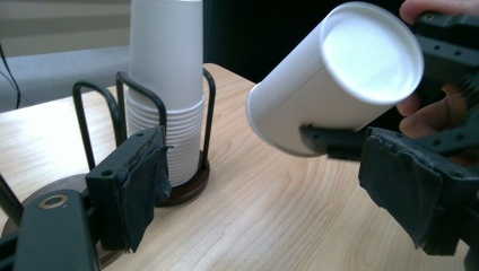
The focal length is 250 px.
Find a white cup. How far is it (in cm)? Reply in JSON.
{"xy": [349, 71], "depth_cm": 12.3}
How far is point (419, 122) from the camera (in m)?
0.179
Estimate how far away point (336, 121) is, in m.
0.139
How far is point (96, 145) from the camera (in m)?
0.323
